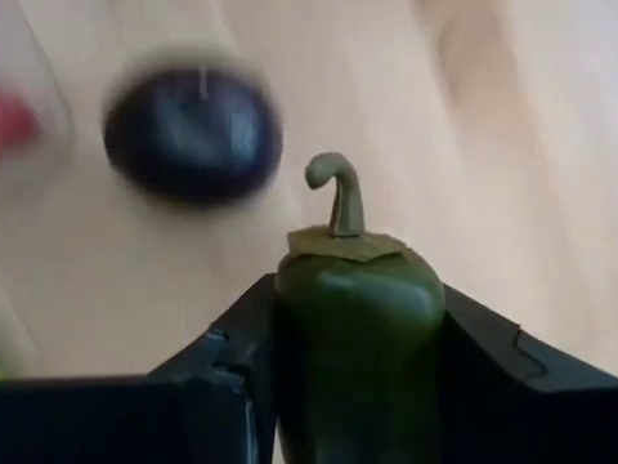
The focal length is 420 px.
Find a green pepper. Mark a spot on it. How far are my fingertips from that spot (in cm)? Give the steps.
Where the fingertips would meet: pixel (350, 305), depth ≈ 10.9 cm
Green pepper: pixel (361, 309), depth ≈ 8.0 cm
Forward = object depth − fingertip depth = 8.0 − 10.9 = -2.9 cm
Right of the fingertips ≈ -0.1 cm
Down from the fingertips ≈ -0.4 cm
Distance = √(forward² + right² + down²) = √((-2.9)² + (-0.1)² + (-0.4)²) = 2.9 cm
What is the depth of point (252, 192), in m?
0.169
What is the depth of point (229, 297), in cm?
20.6
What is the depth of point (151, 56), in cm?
19.1
